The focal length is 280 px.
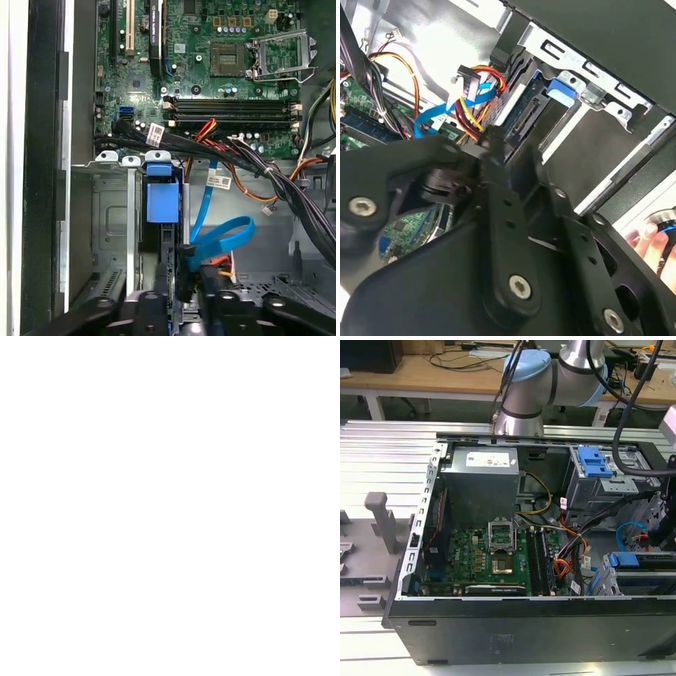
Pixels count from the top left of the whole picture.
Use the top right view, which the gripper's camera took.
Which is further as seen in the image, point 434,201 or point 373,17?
point 373,17

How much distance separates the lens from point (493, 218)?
80mm

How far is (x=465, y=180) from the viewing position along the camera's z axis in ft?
0.347

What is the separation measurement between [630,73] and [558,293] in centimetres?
11.4

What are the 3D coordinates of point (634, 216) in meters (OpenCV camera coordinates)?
(0.190, 0.073, 0.430)

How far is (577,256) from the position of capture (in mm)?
83

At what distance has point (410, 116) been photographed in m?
0.328

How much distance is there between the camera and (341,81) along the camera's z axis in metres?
0.283

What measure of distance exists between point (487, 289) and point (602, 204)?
0.143 meters

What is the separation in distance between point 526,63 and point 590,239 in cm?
14.9

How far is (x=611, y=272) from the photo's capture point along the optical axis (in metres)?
0.108

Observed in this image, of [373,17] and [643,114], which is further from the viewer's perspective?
[373,17]

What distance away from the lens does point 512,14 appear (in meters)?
0.130

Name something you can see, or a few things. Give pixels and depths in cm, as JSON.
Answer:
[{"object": "disk", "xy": [529, 106], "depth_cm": 17.5}]

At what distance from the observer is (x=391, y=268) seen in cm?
6.0

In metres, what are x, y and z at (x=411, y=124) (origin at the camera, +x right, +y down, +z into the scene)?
(-0.095, -0.043, 0.269)

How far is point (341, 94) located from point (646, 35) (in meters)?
0.301

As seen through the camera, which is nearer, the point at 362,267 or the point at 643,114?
the point at 362,267
